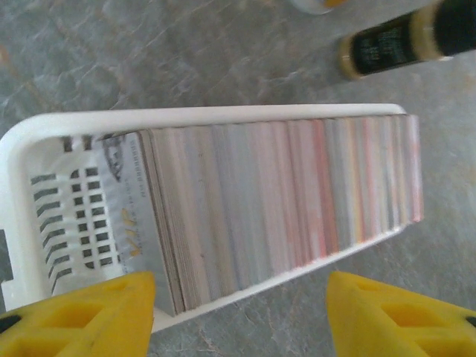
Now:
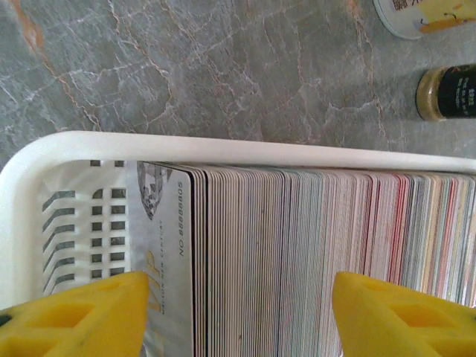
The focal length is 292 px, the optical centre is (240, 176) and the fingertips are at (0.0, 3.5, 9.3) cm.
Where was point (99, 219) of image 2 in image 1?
[79, 195]
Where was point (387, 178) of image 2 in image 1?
[302, 123]
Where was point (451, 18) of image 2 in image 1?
out of view
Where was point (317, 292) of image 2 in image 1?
[261, 215]
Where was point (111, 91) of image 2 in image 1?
[71, 90]
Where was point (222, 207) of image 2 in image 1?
[167, 155]
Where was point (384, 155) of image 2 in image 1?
[306, 107]
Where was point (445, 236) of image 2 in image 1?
[366, 165]
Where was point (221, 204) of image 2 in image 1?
[166, 153]
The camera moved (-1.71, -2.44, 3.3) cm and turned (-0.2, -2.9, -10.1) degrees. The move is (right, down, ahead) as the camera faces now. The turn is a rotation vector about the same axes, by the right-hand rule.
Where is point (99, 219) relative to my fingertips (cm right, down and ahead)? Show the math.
Same point in image 1: (79, 195)
Lens distortion: small
Corrected for the turn = (79, 195) rotated by (0.2, 2.9, 10.1) degrees = (97, 167)
Parallax in y = 167 - 219 = -52 px
Pixels from centre = 167 - 176 = -9 px
Depth = (focal length * move down - pixels from centre * move ahead) / parallax = (292 * (-2.44) - (-9) * 3.3) / (-52) = (-712.48 - (-29.7)) / (-52) = -682.78 / (-52) = 13.1 cm
Right of the camera = (x - centre x) * depth / focal length = (99 - 240) * 13.1 / 292 = -6.3 cm
Down from the camera = (y - centre y) * depth / focal length = (219 - 176) * 13.1 / 292 = 1.9 cm
From the fingertips = (right, down, depth) - fingertips = (-6.3, 1.9, 13.1) - (0.0, 3.5, 9.3) = (-6.3, -1.6, 3.8) cm
Between the fingers? no
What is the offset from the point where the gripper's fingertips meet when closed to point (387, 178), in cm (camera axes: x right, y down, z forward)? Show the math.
Same point in image 1: (302, 123)
Lens distortion: small
Corrected for the turn = (302, 123) rotated by (0.2, 2.9, 10.1) degrees = (326, 134)
Parallax in x = 326 - 387 = -61 px
Pixels from centre = 326 - 240 = 86 px
Depth = (focal length * move right - pixels from centre * move ahead) / parallax = (292 * (-1.71) - 86 * 3.3) / (-61) = (-499.32 - 283.8) / (-61) = -783.12 / (-61) = 12.8 cm
Right of the camera = (x - centre x) * depth / focal length = (387 - 240) * 12.8 / 292 = 6.4 cm
Down from the camera = (y - centre y) * depth / focal length = (178 - 176) * 12.8 / 292 = 0.1 cm
From the fingertips = (right, down, depth) - fingertips = (6.4, 0.1, 12.8) - (0.0, 3.5, 9.3) = (6.4, -3.4, 3.5) cm
Between the fingers? no
